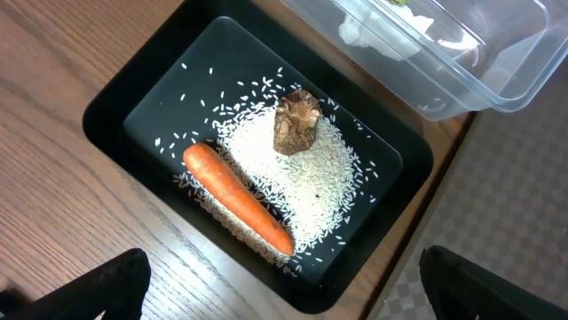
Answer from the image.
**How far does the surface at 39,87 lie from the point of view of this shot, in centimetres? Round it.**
28

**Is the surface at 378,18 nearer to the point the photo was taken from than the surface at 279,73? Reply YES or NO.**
YES

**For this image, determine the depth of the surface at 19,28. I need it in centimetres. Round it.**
29

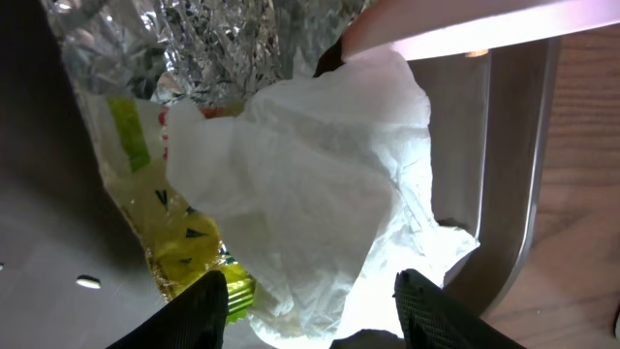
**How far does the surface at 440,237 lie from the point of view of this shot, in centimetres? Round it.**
13

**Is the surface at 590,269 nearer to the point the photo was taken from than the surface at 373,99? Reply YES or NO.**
NO

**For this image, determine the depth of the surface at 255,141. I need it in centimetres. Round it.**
8

